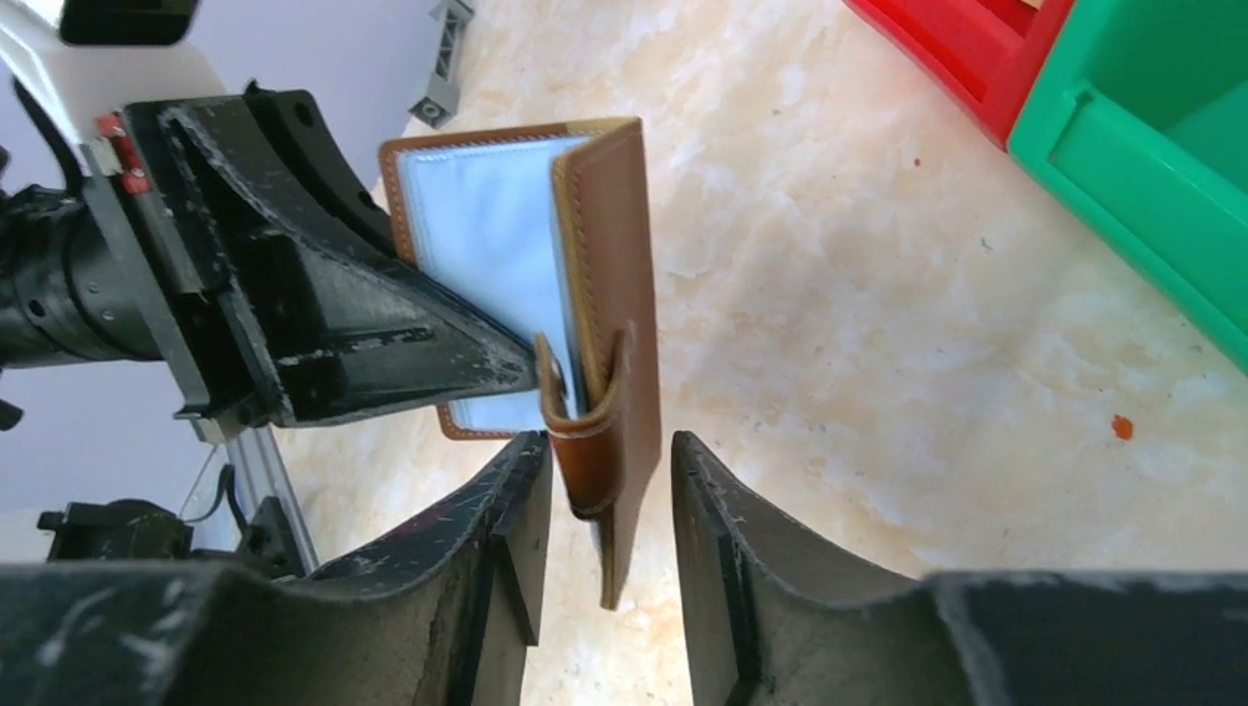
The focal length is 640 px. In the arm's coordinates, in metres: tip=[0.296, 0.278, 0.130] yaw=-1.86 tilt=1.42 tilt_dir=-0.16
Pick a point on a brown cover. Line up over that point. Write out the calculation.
Brown cover: at (608, 444)
Spot straight below the gripper: (823, 535)
Error right in the image ≈ 0.019 m (measured parallel to the ground, though from here the point appears left of the landing spot)
Error up in the image ≈ -0.011 m (measured parallel to the ground, though from here the point appears above the landing spot)
Image right, in the arm's axes = (cos(yaw), sin(yaw)) = (cos(-1.86), sin(-1.86)) = (-0.285, -0.958)
Image up, in the arm's axes = (-sin(yaw), cos(yaw)) = (0.958, -0.285)
Move = error right * image right + error up * image up = 0.019 * (-0.285, -0.958) + (-0.011) * (0.958, -0.285) = (-0.016, -0.015) m
Goal = tip + move = (0.296, 0.278) + (-0.016, -0.015) = (0.280, 0.263) m
Distance to move = sqrt((-0.016)^2 + (-0.015)^2) = 0.022 m
Lined up to begin with (within 0.02 m)? 0.022 >= 0.02, so no
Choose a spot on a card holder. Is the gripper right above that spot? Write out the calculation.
Card holder: at (561, 227)
Spot straight below the gripper: (823, 535)
Error right in the image ≈ 0.027 m (measured parallel to the ground, though from here the point appears left of the landing spot)
Error up in the image ≈ 0.023 m
Image right, in the arm's axes = (cos(yaw), sin(yaw)) = (cos(-1.86), sin(-1.86)) = (-0.285, -0.958)
Image up, in the arm's axes = (-sin(yaw), cos(yaw)) = (0.958, -0.285)
Move = error right * image right + error up * image up = 0.027 * (-0.285, -0.958) + 0.023 * (0.958, -0.285) = (0.014, -0.032) m
Goal = tip + move = (0.296, 0.278) + (0.014, -0.032) = (0.310, 0.246) m
Distance to move = sqrt(0.014^2 + (-0.032)^2) = 0.035 m
Lined up (within 0.02 m)? 0.035 >= 0.02, so no
